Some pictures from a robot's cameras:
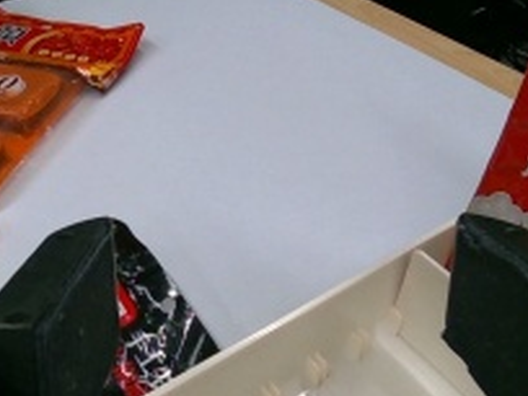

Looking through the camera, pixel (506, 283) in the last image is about 0.083 m away.
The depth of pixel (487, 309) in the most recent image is 0.088 m.
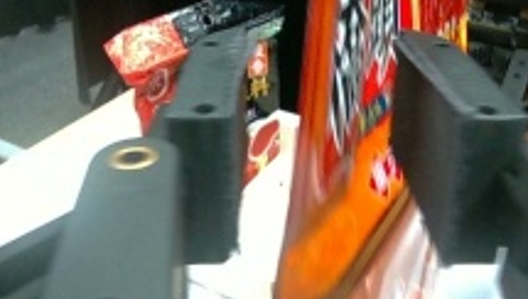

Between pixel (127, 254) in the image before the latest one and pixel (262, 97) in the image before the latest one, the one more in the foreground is pixel (127, 254) in the image before the latest one.
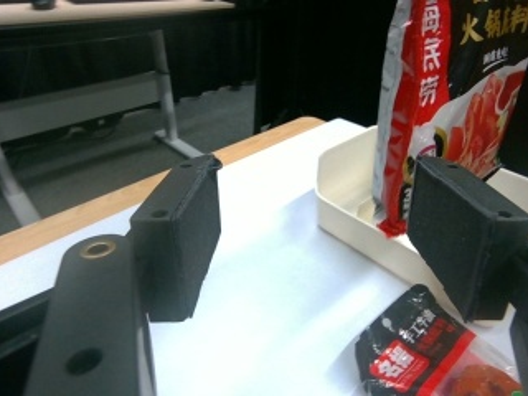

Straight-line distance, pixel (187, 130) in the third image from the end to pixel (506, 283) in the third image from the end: 0.327 m.
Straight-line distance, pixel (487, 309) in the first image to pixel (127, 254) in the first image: 0.218 m.
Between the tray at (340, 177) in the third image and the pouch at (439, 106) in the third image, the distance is 0.219 m.
